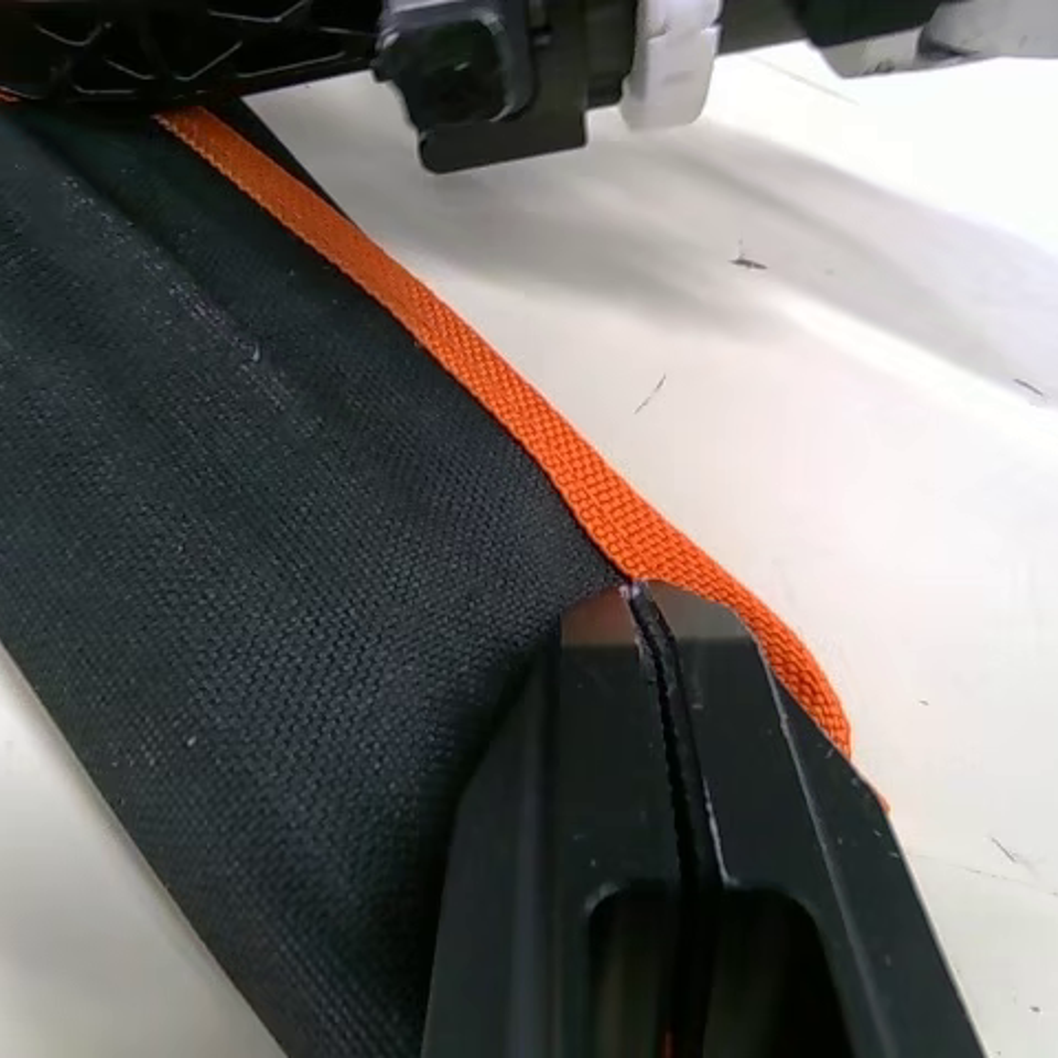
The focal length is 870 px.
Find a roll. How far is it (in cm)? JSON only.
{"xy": [188, 488], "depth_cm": 9.7}
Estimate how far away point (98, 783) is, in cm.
8.9
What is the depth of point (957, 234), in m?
0.188
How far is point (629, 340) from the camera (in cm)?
14.9
